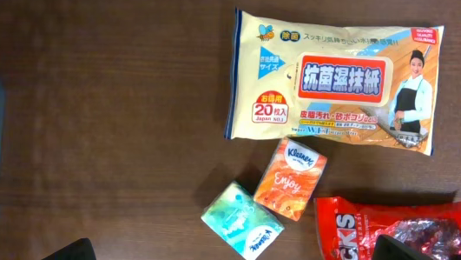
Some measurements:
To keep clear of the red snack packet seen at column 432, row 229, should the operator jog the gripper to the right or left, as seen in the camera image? left
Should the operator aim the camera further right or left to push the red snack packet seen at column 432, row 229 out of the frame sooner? left
